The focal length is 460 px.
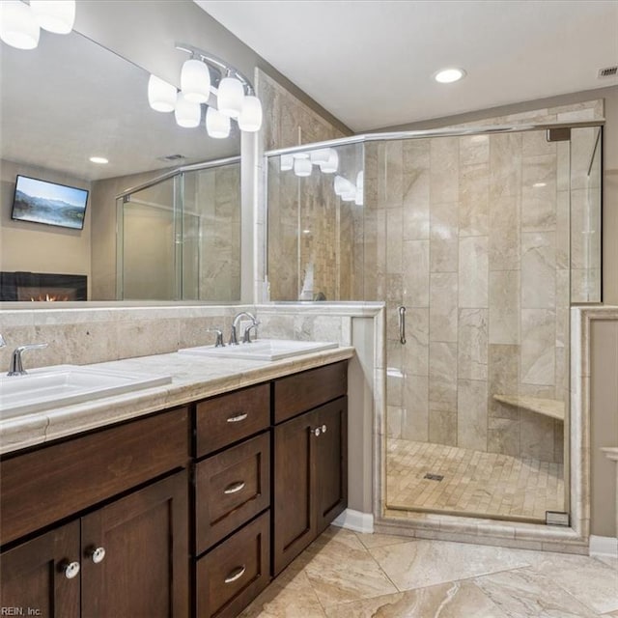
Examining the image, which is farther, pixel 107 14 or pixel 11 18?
pixel 107 14

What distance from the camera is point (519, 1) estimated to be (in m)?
2.12

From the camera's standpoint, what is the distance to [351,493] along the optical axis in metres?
2.30

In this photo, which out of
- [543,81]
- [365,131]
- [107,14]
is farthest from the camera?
[365,131]

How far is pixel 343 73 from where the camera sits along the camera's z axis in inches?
110

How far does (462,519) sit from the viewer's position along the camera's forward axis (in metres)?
2.22

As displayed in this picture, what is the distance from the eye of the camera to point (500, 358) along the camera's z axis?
10.4 ft

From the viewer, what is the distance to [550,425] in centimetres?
270

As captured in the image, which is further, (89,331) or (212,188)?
(212,188)

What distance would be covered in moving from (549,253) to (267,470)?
224cm

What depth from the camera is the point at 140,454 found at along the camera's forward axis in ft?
3.62

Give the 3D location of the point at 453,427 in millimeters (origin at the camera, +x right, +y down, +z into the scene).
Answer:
(1026, 841, 3254)

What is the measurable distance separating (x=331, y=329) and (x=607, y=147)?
2.17 metres

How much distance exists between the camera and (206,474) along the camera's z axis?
1.32 metres

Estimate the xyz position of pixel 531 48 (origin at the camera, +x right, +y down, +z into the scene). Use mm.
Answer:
(1230, -1438, 2529)

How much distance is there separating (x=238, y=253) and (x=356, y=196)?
0.75 metres

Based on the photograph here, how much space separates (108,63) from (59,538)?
1637mm

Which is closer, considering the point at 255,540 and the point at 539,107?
the point at 255,540

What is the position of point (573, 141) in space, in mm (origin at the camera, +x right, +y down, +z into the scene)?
(1328, -842, 2301)

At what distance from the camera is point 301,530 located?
186 cm

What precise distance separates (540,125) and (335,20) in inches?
44.3

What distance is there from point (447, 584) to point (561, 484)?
2.84 feet

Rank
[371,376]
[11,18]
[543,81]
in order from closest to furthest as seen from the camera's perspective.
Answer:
[11,18], [371,376], [543,81]
